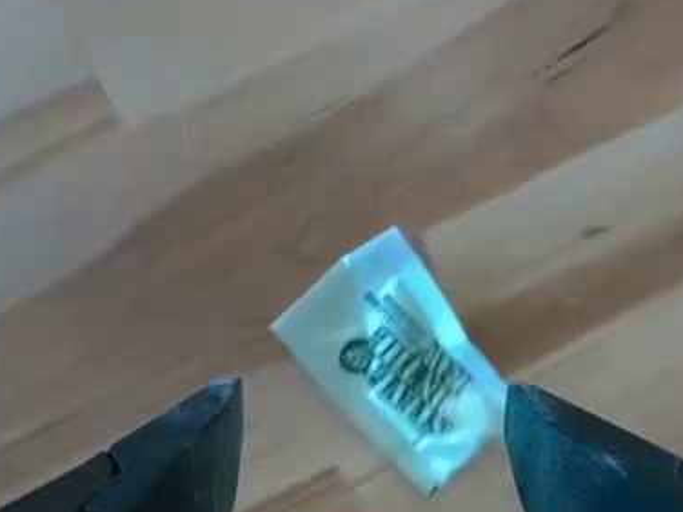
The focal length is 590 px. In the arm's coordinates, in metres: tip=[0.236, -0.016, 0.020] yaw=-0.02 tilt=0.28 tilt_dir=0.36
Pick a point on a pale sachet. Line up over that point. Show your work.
Pale sachet: at (371, 333)
Where the gripper would land: (342, 366)
Offset right in the picture ≈ 0.007 m
Offset up in the picture ≈ 0.008 m
Picture right, in the arm's axes = (cos(yaw), sin(yaw)) = (cos(-0.02), sin(-0.02)) = (1.000, -0.020)
Picture up, in the arm's axes = (-sin(yaw), cos(yaw)) = (0.020, 1.000)
Move = offset right · picture right + offset up · picture up = 0.007 · (1.000, -0.020) + 0.008 · (0.020, 1.000) = (0.007, 0.008) m
Target = tip + move = (0.236, -0.016) + (0.007, 0.008) = (0.243, -0.008) m
Length of the move = √(0.007² + 0.008²) = 0.011 m
Already lined up (within 0.02 m)? 0.011 < 0.02, so yes
